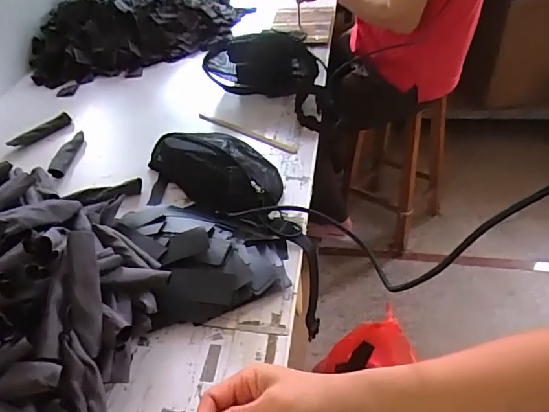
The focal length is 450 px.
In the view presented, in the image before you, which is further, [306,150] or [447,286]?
[447,286]

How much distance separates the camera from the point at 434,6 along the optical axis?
1.05 metres

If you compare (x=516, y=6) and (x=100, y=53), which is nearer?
(x=100, y=53)

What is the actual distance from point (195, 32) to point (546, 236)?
1410mm

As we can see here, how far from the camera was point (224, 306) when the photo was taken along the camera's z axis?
0.60 m

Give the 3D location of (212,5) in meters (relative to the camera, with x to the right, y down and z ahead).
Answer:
(-0.205, -0.656, 1.462)

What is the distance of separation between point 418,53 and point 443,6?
113 mm

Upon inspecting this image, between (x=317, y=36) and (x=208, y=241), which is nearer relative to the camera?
(x=208, y=241)

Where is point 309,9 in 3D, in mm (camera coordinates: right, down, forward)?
(100, -577, 1332)

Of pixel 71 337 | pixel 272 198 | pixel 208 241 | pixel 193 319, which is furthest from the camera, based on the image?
pixel 272 198

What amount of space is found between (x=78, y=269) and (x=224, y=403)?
0.903 ft

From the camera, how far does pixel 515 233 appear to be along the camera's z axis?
5.585 ft

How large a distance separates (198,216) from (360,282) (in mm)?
1037

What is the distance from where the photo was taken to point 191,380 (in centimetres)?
55.0

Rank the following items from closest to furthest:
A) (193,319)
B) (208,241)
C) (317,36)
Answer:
1. (193,319)
2. (208,241)
3. (317,36)

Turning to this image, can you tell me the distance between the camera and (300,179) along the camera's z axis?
0.84m

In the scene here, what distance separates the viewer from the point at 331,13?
1.43 m

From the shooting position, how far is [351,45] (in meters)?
1.45

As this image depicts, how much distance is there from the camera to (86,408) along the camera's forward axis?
0.47m

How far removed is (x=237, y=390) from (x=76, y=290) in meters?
0.27

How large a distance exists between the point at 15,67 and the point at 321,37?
0.85m

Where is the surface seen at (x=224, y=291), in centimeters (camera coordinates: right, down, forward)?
(-6.8, 11.7, 61.2)

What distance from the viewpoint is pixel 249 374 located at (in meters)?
0.38
